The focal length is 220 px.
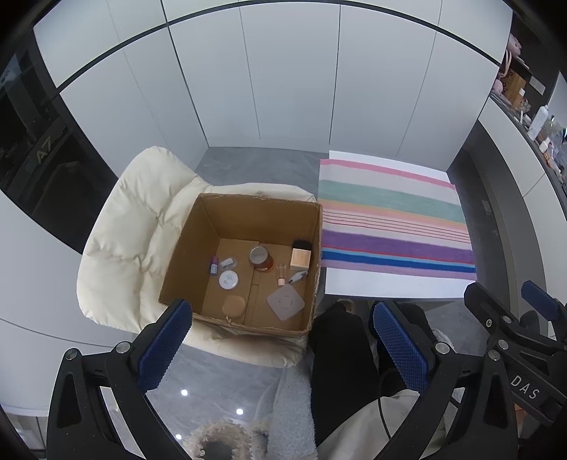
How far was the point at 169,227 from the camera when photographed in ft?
1.96

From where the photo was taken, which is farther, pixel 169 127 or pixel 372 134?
pixel 372 134

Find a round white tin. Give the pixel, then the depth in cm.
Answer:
(229, 280), 60.1 cm

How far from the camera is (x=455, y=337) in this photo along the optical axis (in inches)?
32.23

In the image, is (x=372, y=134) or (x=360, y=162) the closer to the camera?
(x=360, y=162)

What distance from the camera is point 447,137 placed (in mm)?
971

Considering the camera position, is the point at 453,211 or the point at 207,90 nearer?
the point at 453,211

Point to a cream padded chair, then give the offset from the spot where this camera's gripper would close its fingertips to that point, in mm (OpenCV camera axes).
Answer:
[121, 241], offset (-403, -31, 307)

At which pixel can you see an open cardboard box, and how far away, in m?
(198, 255), 0.540 m

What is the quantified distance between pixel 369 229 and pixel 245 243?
0.38 m

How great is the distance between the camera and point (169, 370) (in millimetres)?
845

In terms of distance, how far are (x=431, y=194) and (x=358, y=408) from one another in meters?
0.75

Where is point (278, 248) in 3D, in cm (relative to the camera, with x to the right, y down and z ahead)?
(-1.2, 2.7, 65.4)

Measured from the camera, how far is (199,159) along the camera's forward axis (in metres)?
1.44

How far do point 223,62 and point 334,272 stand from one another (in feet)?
3.98

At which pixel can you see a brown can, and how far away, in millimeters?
(260, 257), 576 millimeters

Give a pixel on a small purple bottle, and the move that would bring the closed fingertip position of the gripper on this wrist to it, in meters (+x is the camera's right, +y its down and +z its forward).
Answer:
[213,265], offset (-0.203, 0.043, 0.494)

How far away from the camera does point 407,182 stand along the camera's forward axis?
0.70 meters

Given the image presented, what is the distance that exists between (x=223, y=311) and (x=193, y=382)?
618 mm

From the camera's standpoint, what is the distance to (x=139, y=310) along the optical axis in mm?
430

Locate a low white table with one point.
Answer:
[393,287]

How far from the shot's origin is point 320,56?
2.582 ft

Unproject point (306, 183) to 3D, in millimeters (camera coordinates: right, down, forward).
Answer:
(148, -342, 1295)
